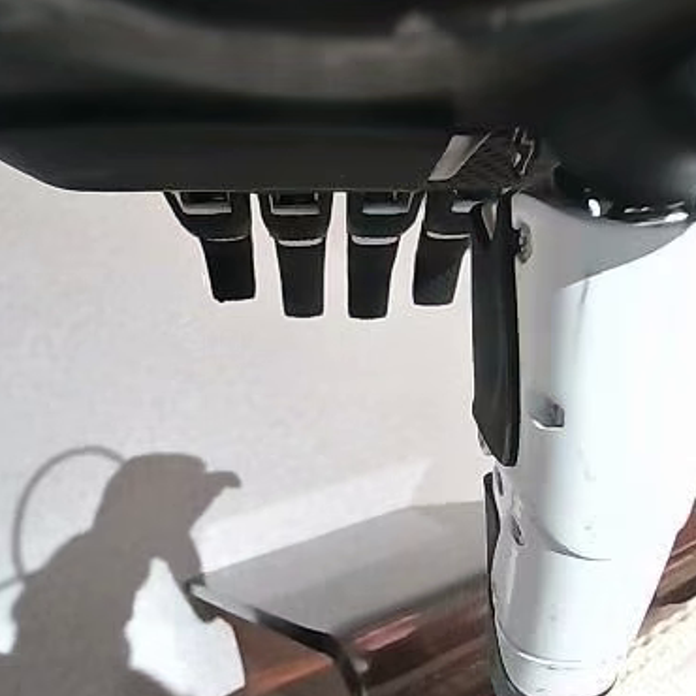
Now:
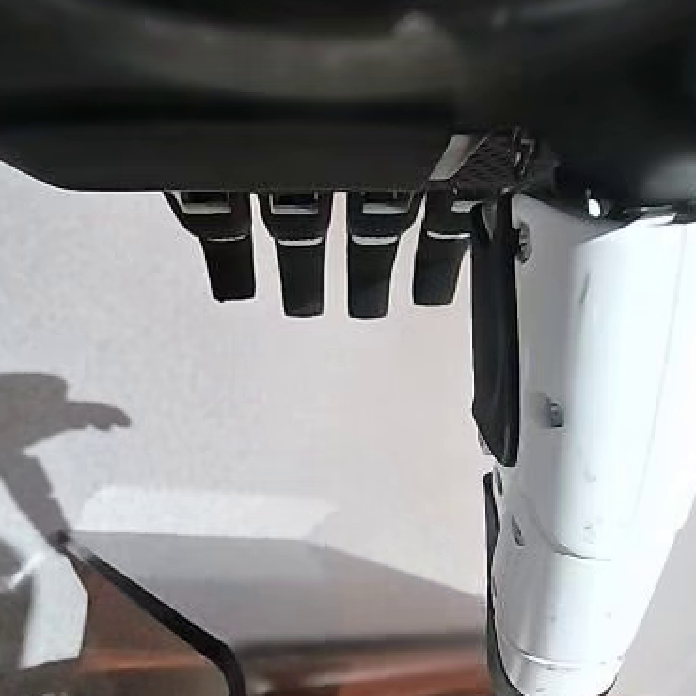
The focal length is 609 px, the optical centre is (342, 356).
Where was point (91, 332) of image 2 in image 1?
[139, 396]
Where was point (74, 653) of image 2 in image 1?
[240, 683]
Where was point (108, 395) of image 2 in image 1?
[177, 446]
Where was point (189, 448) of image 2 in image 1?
[269, 464]
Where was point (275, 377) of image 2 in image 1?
[322, 367]
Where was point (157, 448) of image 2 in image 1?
[240, 475]
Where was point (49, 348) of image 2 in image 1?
[110, 426]
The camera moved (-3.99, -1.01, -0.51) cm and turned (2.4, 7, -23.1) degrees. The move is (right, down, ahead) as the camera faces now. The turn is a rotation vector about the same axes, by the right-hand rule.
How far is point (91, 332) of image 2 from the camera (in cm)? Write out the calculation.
Match in image 1: (139, 396)
Lens distortion: small
With the camera's turn undone = (139, 396) rotated by (-2.4, -7, 23.1) degrees = (50, 321)
Disparity in x = 50 - 91 = -41 px
Pixels from centre = 50 - 342 = -292 px
Depth = (focal length · move right - pixels from centre · move ahead) / disparity = (609 · (-3.99) - (-292) · (-0.51)) / (-41) = (-2429.91 - 148.92) / (-41) = -2578.83 / (-41) = 62.9 cm
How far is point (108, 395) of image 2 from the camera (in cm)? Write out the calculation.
Match in image 1: (177, 446)
Lens distortion: small
With the camera's turn undone = (177, 446) rotated by (-2.4, -7, 23.1) degrees = (66, 385)
Disparity in x = 66 - 108 = -42 px
Pixels from centre = 66 - 342 = -276 px
Depth = (focal length · move right - pixels from centre · move ahead) / disparity = (609 · (-3.99) - (-276) · (-0.51)) / (-42) = (-2429.91 - 140.76) / (-42) = -2570.67 / (-42) = 61.2 cm
